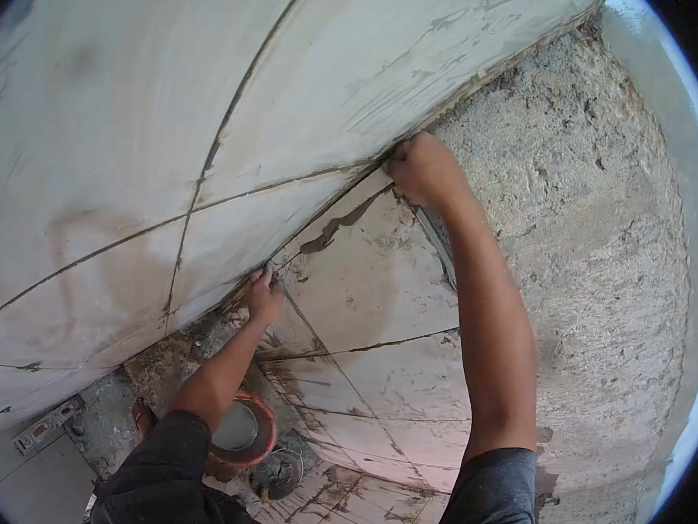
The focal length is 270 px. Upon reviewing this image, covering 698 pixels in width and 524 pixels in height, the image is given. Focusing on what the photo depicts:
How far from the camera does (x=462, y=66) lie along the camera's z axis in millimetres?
170

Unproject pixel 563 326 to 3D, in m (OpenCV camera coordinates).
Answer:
(0.338, 0.098, 0.309)

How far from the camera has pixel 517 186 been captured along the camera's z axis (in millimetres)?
287

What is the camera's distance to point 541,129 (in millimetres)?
235

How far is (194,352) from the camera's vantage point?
2.967ft

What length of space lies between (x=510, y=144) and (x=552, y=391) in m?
0.432

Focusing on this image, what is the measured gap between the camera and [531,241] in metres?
0.302

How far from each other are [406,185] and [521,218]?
0.167 metres

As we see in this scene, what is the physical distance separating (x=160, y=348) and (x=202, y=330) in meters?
0.201

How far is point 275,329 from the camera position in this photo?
799 millimetres

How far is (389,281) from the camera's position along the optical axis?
0.456 meters

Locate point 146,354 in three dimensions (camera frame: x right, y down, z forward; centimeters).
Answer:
(-76.4, 35.6, 76.2)

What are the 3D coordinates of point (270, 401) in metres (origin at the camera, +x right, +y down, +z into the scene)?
(-0.346, 0.638, 1.067)

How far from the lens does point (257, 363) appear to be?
106.4 cm

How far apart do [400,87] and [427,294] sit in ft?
1.059

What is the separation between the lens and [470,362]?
261 millimetres

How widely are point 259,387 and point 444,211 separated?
115.1cm

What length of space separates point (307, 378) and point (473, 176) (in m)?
0.784

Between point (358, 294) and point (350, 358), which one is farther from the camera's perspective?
point (350, 358)
